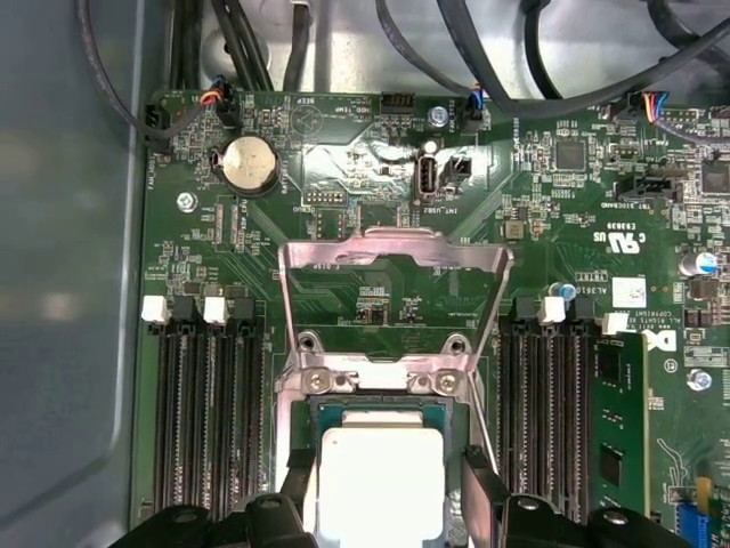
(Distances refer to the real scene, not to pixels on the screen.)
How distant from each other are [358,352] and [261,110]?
99 millimetres

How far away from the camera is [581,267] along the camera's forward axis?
0.565 ft

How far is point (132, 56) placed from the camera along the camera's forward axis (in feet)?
0.529

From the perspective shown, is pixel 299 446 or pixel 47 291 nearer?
pixel 47 291

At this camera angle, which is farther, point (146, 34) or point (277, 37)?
point (277, 37)

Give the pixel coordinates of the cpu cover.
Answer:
[395, 259]

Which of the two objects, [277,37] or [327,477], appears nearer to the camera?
[327,477]

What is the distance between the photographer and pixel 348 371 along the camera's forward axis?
0.527ft

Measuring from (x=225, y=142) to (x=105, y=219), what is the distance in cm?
5.0

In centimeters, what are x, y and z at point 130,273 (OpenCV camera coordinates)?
(-8.4, -0.2, 16.3)

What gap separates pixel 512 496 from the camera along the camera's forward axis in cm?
11.0

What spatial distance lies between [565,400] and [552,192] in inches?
3.08

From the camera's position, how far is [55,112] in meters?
0.123

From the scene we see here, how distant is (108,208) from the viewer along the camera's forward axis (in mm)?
151

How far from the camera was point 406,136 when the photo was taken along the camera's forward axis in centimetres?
17.4

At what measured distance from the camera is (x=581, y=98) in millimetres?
168

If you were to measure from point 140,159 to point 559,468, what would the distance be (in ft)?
0.629

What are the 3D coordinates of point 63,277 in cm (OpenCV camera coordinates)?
(-8.5, 0.0, 12.8)
